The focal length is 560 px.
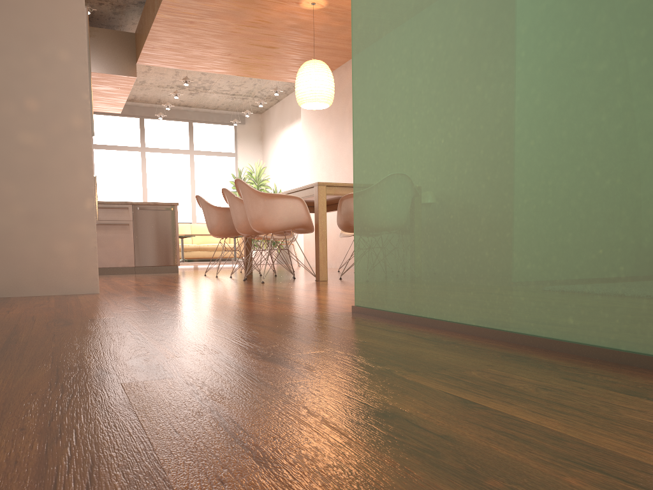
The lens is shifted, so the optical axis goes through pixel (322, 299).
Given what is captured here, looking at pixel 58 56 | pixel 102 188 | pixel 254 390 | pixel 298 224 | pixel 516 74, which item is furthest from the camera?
pixel 102 188

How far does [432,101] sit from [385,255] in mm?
551

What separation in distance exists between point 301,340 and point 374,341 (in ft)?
0.67

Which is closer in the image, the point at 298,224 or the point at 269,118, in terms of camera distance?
the point at 298,224

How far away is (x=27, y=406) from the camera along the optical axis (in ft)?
3.04

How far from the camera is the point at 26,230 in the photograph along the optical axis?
3.42 meters

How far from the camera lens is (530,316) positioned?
142cm

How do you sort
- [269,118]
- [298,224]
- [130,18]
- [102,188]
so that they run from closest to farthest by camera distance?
[298,224] < [130,18] < [102,188] < [269,118]

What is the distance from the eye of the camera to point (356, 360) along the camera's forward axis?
4.18 feet

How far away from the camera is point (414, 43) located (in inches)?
71.3

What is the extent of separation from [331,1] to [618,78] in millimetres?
5299

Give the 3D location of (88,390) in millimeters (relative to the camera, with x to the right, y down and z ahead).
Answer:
(-429, 166, 1033)

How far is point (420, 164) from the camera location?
1.81 metres

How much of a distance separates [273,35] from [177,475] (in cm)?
687

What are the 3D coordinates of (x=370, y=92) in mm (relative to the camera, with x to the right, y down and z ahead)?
(177, -762, 2074)

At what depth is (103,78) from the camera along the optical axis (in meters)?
7.58

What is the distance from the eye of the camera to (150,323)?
6.64ft

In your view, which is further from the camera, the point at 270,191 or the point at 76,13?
the point at 270,191

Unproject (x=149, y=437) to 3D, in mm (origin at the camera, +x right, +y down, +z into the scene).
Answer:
(-234, 186, 760)

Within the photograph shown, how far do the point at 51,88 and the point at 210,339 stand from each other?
265 cm

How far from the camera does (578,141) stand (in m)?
1.27

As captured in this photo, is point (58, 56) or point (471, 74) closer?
point (471, 74)

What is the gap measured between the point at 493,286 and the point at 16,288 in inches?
118
